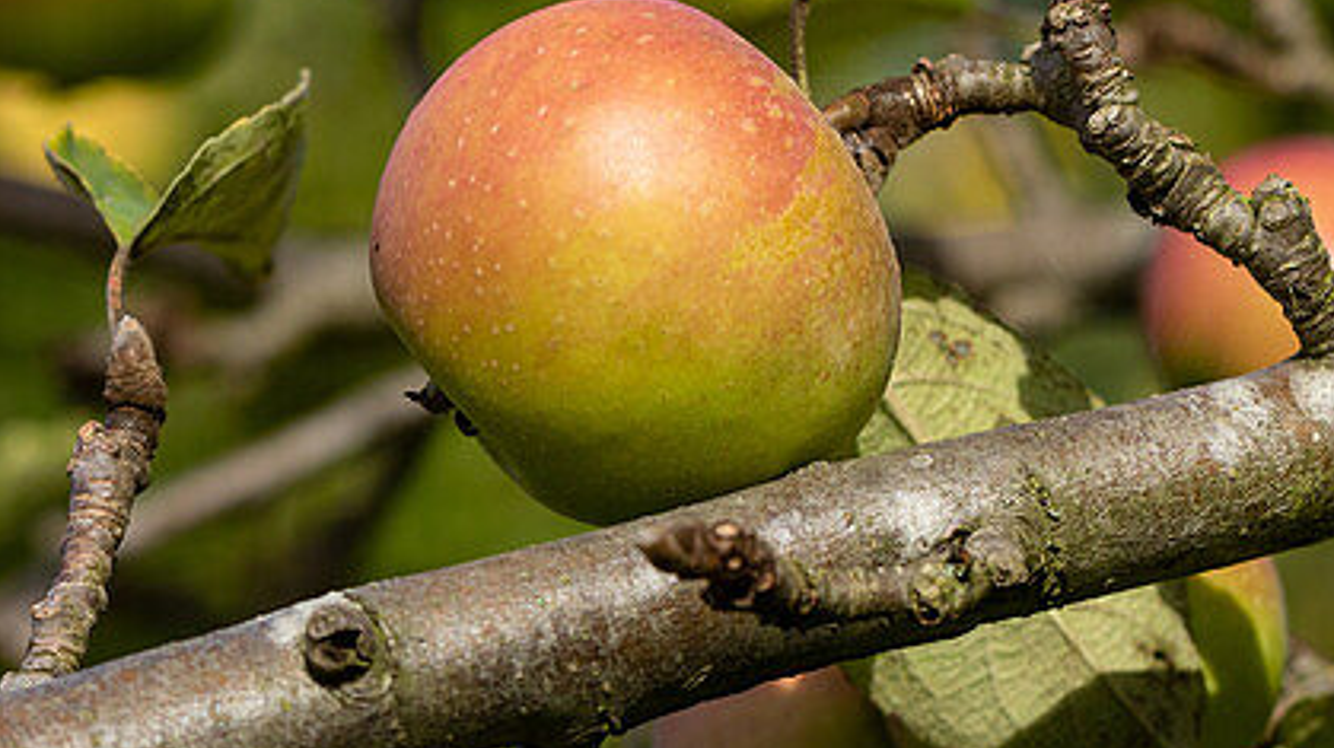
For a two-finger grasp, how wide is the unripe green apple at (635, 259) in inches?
2.1
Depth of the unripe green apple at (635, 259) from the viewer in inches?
14.7
